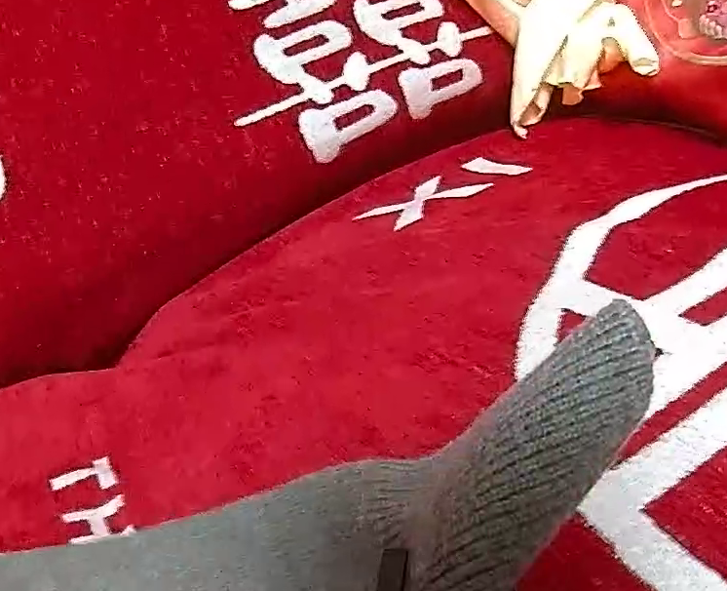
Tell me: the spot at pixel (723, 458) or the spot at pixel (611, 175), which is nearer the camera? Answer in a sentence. Of the spot at pixel (723, 458) and the spot at pixel (611, 175), the shallower in depth is the spot at pixel (723, 458).
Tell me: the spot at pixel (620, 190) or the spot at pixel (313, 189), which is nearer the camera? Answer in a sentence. Of the spot at pixel (620, 190) and the spot at pixel (313, 189), the shallower in depth is the spot at pixel (620, 190).
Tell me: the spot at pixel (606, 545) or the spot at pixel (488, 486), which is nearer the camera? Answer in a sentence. Of the spot at pixel (606, 545) and the spot at pixel (488, 486), the shallower in depth is the spot at pixel (488, 486).
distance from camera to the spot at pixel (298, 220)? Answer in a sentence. The z-distance from the camera to the spot at pixel (298, 220) is 39.5 cm.
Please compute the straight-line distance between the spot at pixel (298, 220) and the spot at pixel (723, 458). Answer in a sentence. As the crow flies, the spot at pixel (298, 220) to the spot at pixel (723, 458) is 30.6 cm.
